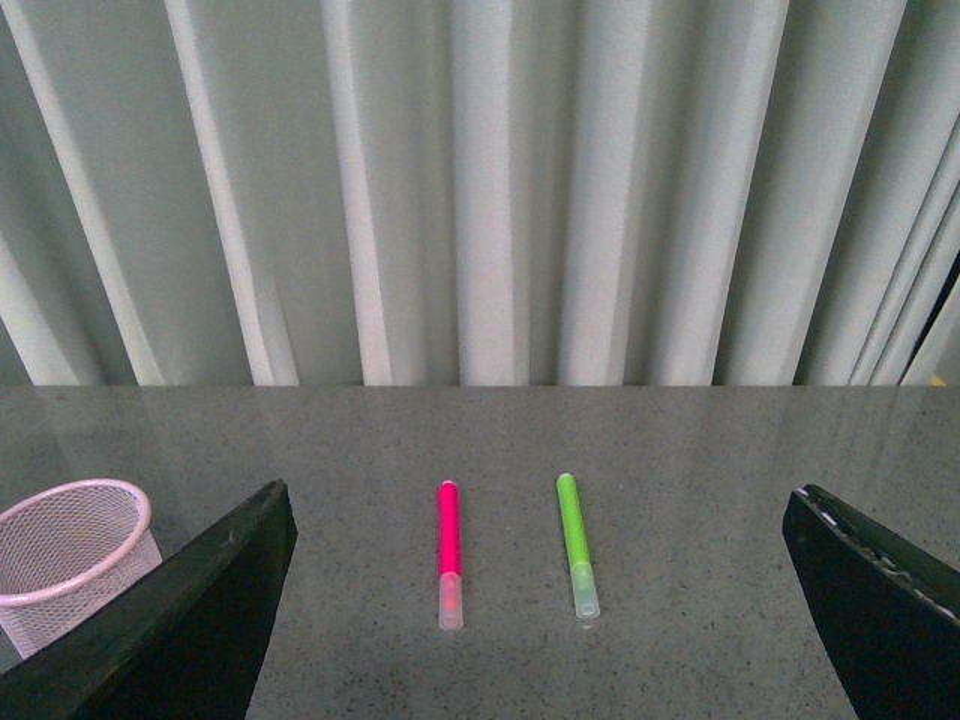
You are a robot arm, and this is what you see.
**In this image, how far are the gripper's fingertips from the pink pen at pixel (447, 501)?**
39 cm from the fingertips.

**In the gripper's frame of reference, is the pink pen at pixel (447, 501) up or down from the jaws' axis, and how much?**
You'd move 26 cm down.

